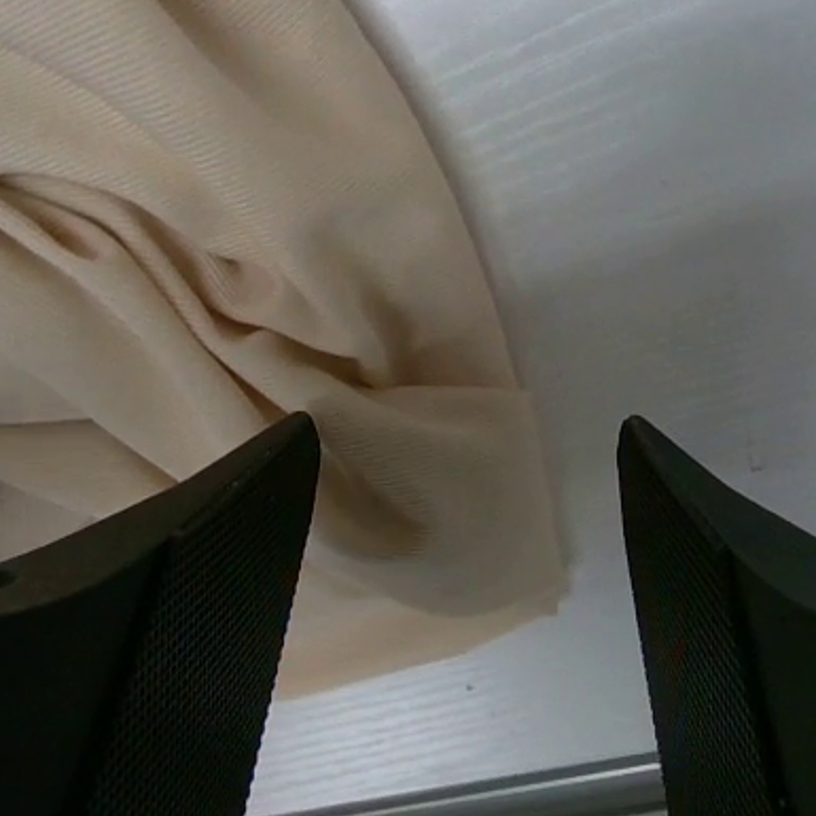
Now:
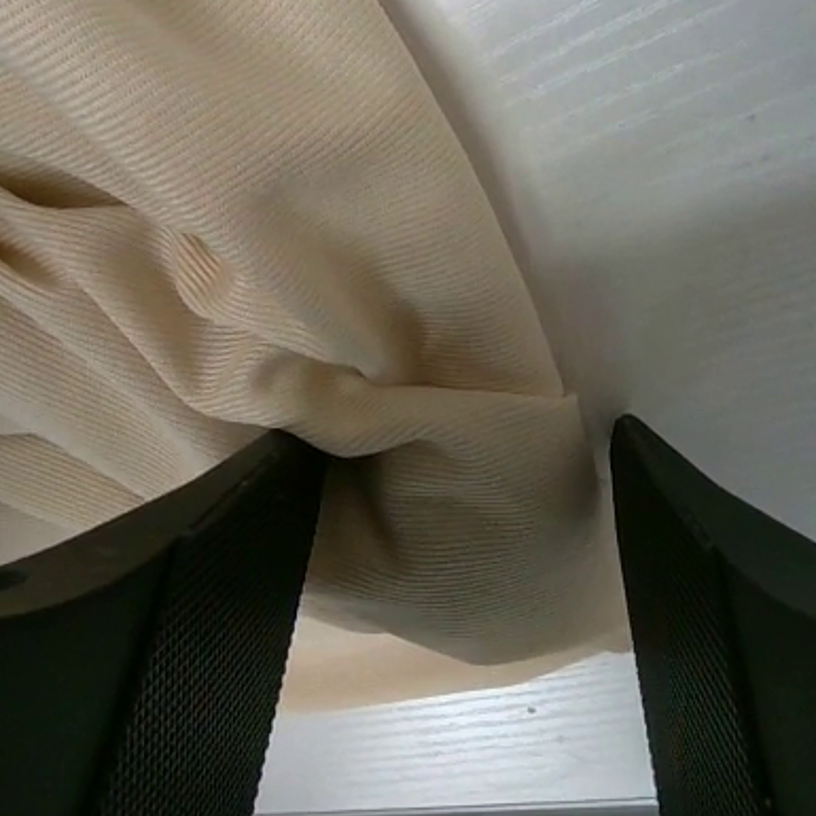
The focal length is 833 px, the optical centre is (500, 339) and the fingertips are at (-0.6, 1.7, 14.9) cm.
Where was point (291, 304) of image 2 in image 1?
[329, 314]
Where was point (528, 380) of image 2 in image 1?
[494, 378]
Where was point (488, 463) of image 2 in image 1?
[465, 439]
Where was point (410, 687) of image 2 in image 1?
[364, 670]
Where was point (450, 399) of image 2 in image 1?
[434, 392]
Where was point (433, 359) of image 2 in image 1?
[419, 358]
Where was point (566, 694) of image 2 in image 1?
[501, 667]
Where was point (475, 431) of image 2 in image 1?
[454, 419]
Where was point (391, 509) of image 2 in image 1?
[384, 481]
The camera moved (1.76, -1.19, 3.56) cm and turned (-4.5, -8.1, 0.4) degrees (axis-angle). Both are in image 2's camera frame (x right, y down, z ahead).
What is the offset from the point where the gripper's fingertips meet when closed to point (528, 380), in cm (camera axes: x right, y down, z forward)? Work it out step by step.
In image 1: (494, 378)
Lens distortion: small
Without the rotation = (494, 378) rotated by (4.5, 8.1, -0.4) degrees = (613, 312)
Parallax in x = 613 − 528 = 85 px
Pixels from centre = 613 − 500 = 113 px
Depth = (focal length × move right − pixels from centre × move ahead) ÷ parallax = (833 × 1.76 − 113 × 3.56) ÷ 85 = (1466.08 − 402.28) ÷ 85 = 1063.8 ÷ 85 = 12.5 cm
Right of the camera = (x − centre x) × depth ÷ focal length = (528 − 500) × 12.5 ÷ 833 = 0.4 cm
Down from the camera = (y − centre y) × depth ÷ focal length = (380 − 339) × 12.5 ÷ 833 = 0.6 cm
From the fingertips = (right, down, depth) − fingertips = (0.4, 0.6, 12.5) − (-0.6, 1.7, 14.9) = (1.0, -1.1, -2.4) cm
Is that point where the fingertips would close? no
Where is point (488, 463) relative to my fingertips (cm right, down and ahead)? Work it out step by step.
In image 1: (465, 439)
Lens distortion: small
Without the rotation = (465, 439) rotated by (4.5, 8.1, -0.4) degrees = (583, 373)
Parallax in x = 583 − 488 = 95 px
Pixels from centre = 583 − 500 = 83 px
Depth = (focal length × move right − pixels from centre × move ahead) ÷ parallax = (833 × 1.76 − 83 × 3.56) ÷ 95 = (1466.08 − 295.48) ÷ 95 = 1170.6 ÷ 95 = 12.3 cm
Right of the camera = (x − centre x) × depth ÷ focal length = (488 − 500) × 12.3 ÷ 833 = -0.2 cm
Down from the camera = (y − centre y) × depth ÷ focal length = (463 − 339) × 12.3 ÷ 833 = 1.8 cm
From the fingertips = (right, down, depth) − fingertips = (-0.2, 1.8, 12.3) − (-0.6, 1.7, 14.9) = (0.4, 0.1, -2.6) cm
Is that point where the fingertips would close? no
